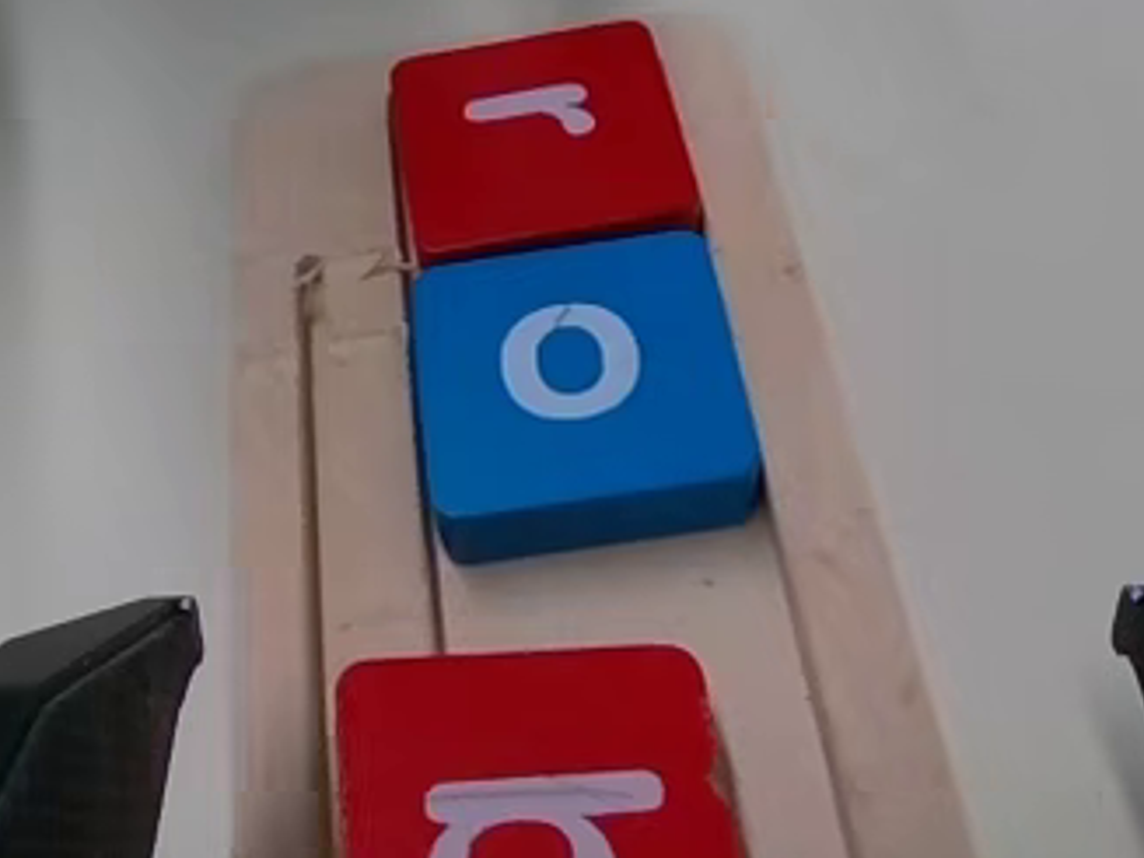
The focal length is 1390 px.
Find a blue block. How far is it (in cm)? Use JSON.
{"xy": [585, 414], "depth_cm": 13.8}
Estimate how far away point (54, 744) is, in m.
0.07
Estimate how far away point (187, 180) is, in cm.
17.3
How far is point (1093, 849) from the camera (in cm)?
12.3
